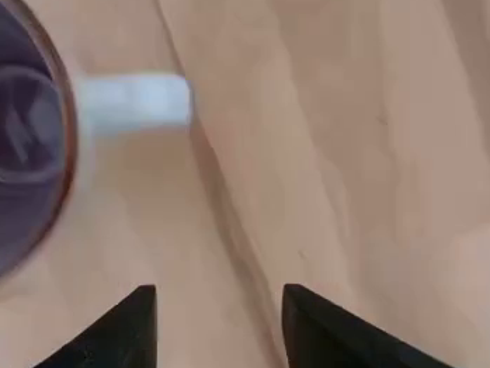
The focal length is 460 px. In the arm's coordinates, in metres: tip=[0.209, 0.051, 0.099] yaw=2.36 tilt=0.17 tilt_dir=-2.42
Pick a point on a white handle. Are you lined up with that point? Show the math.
White handle: pixel (136, 101)
Spot straight below the gripper: (201, 217)
Error right in the image ≈ -0.029 m
Error up in the image ≈ 0.054 m
Image right, in the arm's axes = (cos(yaw), sin(yaw)) = (cos(2.36), sin(2.36)) = (-0.710, 0.704)
Image up, in the arm's axes = (-sin(yaw), cos(yaw)) = (-0.704, -0.710)
Move = error right · image right + error up · image up = -0.029 · (-0.710, 0.704) + 0.054 · (-0.704, -0.710) = (-0.017, -0.059) m
Goal = tip + move = (0.209, 0.051) + (-0.017, -0.059) = (0.192, -0.008) m
Distance to move = √((-0.017)² + (-0.059)²) = 0.061 m
Lined up (within 0.02 m)? 0.061 ≥ 0.02, so no
